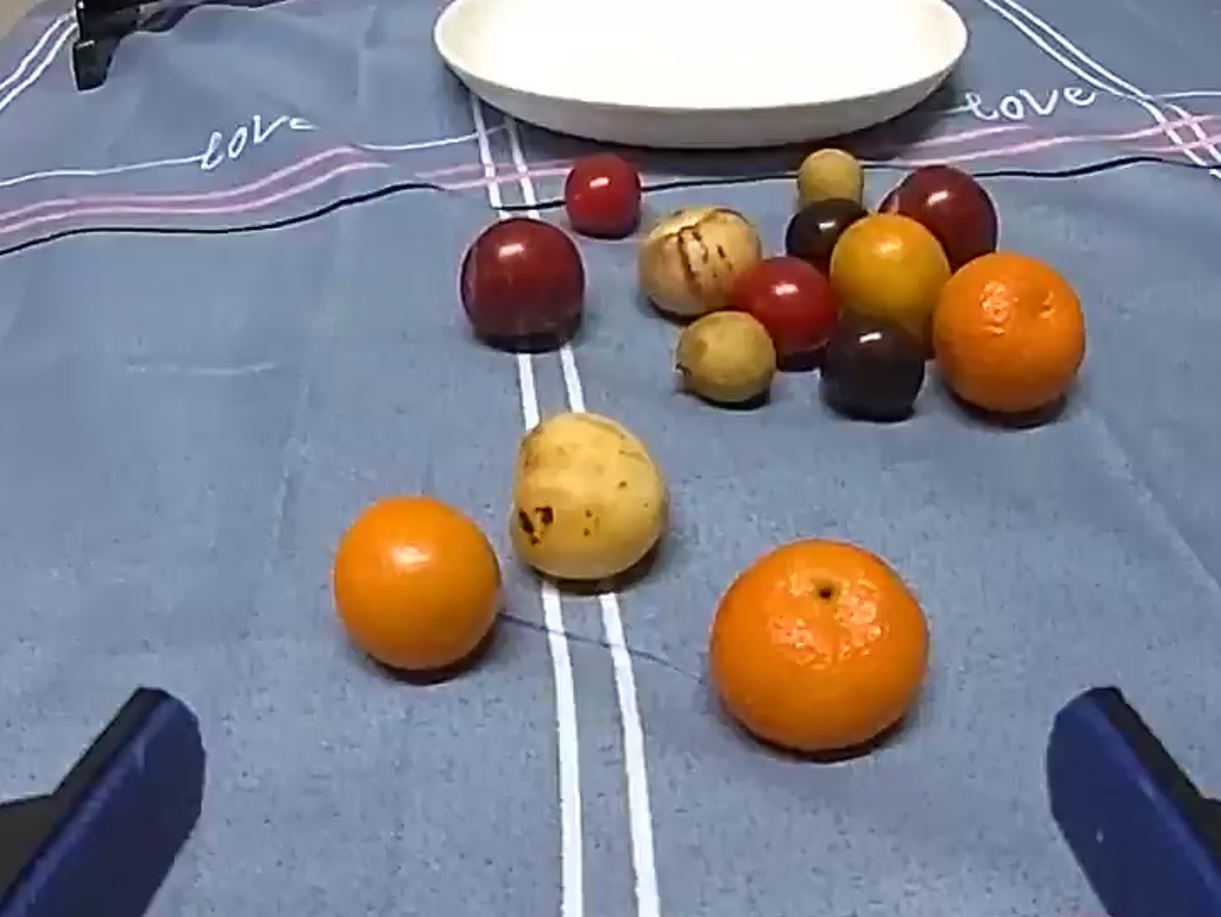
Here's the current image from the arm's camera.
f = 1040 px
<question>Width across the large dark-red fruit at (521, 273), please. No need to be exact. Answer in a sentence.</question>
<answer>The large dark-red fruit at (521, 273) is roughly 4 cm across.</answer>
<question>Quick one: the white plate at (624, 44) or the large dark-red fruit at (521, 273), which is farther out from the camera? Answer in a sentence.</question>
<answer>Checking the large dark-red fruit at (521, 273) against the white plate at (624, 44), the farther from the camera turns out to be the white plate.</answer>
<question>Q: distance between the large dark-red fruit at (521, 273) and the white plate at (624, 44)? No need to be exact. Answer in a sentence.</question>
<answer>The distance of the large dark-red fruit at (521, 273) from the white plate at (624, 44) is about 26 cm.</answer>
